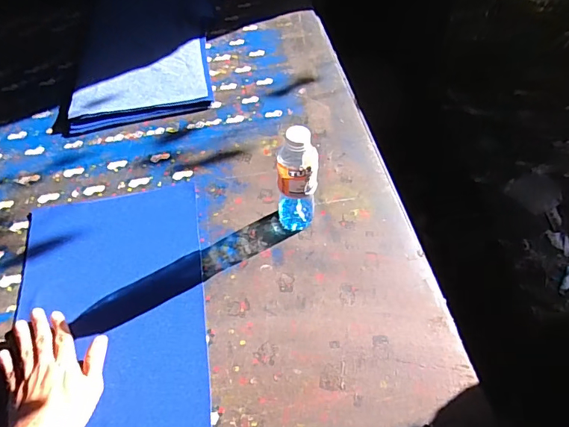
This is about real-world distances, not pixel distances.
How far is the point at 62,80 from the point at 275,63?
0.48m

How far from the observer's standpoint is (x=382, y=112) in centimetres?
214.2

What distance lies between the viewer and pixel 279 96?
907 mm

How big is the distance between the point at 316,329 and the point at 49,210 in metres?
0.50

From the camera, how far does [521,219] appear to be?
1450 mm

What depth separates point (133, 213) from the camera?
0.73m

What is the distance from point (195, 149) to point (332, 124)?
272 millimetres

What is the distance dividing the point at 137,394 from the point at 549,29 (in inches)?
85.38

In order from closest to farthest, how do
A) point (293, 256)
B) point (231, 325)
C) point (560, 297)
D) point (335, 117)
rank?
1. point (231, 325)
2. point (293, 256)
3. point (335, 117)
4. point (560, 297)

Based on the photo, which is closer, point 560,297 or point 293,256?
point 293,256

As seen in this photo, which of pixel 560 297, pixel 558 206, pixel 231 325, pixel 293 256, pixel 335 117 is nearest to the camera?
pixel 231 325

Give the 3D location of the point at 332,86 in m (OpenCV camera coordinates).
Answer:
(0.104, -0.272, 0.929)

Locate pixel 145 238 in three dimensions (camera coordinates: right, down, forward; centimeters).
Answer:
(-22.4, 4.0, 69.9)

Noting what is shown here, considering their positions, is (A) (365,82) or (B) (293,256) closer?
(B) (293,256)

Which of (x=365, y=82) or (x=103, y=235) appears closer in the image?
(x=103, y=235)

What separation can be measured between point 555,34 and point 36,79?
2010 millimetres

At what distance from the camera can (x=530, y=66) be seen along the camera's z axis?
198.6 cm

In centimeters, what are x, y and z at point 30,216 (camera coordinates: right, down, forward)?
(-43.4, 0.6, 73.7)

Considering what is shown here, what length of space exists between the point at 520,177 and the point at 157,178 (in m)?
1.33

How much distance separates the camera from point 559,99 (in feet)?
6.33

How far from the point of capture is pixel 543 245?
1.37 metres

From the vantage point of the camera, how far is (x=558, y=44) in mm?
1885

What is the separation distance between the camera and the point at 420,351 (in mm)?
582
